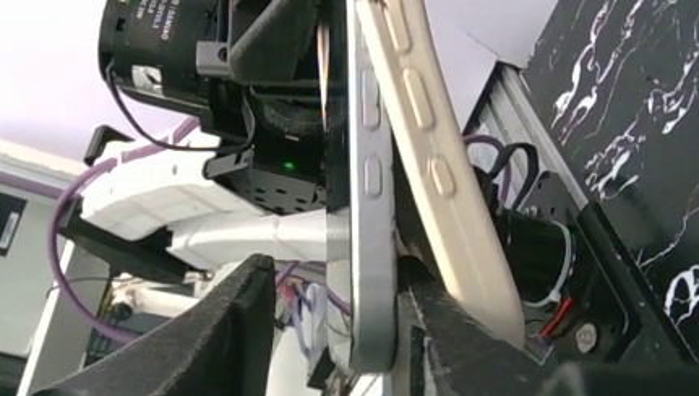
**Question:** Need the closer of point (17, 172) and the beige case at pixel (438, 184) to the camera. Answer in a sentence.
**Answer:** Between point (17, 172) and the beige case at pixel (438, 184), the lens is nearest to the beige case at pixel (438, 184).

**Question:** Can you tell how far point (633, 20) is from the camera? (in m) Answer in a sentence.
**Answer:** The z-distance from the camera to point (633, 20) is 0.529 m.

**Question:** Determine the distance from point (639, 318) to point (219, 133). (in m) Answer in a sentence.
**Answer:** The real-world distance between point (639, 318) and point (219, 133) is approximately 0.271 m.

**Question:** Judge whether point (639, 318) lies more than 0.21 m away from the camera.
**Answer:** Yes.

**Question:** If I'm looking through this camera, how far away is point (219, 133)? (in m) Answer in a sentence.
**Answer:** The scene depth at point (219, 133) is 0.363 m.

